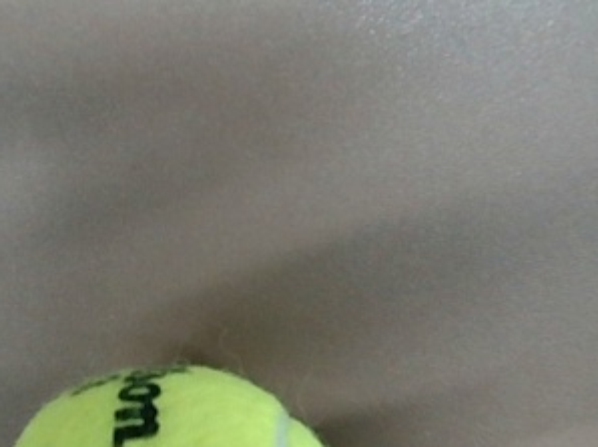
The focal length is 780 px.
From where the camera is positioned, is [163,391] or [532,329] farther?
[532,329]

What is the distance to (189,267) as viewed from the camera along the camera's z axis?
0.17m

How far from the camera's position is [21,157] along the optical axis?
16.0 centimetres

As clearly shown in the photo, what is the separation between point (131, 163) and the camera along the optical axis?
0.531 ft

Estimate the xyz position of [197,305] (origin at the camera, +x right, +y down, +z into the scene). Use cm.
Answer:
(-2.3, 1.8, 17.1)

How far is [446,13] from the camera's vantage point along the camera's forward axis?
0.16 metres

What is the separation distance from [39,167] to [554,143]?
0.11 m

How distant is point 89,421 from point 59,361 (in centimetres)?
5.0

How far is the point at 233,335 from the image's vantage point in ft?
0.57

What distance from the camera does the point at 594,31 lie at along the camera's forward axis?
0.16m

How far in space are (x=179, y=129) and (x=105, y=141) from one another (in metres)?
0.02

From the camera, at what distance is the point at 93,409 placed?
0.423ft

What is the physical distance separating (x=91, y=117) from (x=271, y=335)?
6.2cm

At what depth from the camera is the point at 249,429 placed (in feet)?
0.43

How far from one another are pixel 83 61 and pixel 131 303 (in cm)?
5.3

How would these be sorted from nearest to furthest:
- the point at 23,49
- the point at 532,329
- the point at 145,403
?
the point at 145,403, the point at 23,49, the point at 532,329

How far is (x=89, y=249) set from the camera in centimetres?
16.6

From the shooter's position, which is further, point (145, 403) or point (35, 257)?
point (35, 257)

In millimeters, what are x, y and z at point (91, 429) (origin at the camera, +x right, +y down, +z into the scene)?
(-34, 34, 125)

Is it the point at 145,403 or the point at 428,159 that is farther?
the point at 428,159

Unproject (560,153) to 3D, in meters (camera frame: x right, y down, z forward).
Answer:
(0.053, -0.014, 0.165)

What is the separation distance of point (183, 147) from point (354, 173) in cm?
3.6

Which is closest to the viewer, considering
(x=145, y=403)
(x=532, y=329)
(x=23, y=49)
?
(x=145, y=403)
